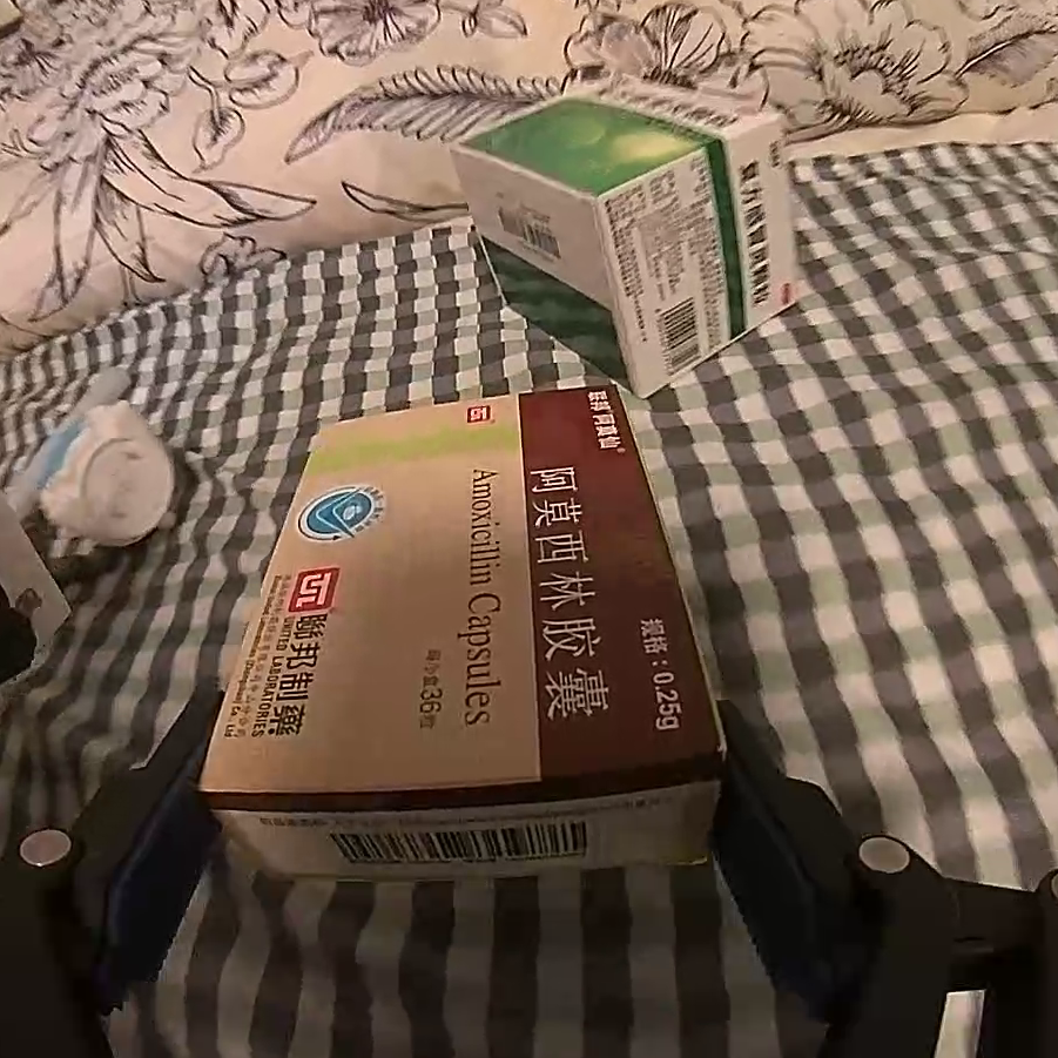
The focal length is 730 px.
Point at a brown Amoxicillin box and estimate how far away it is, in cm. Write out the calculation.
Pixel: (467, 615)
Edges: (239, 654), (688, 620)
Size in pixels = √((688 - 239)² + (654 - 620)²) = 450 px
Physical size ≈ 6.8 cm
Distance from the camera = focal length × physical size / size in pixels = 730 × 6.8 / 450 = 11.0 cm
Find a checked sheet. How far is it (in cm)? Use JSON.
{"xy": [1055, 546], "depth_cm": 14.6}
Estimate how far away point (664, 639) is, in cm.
9.7
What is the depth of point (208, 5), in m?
0.321
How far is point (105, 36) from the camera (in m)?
0.346
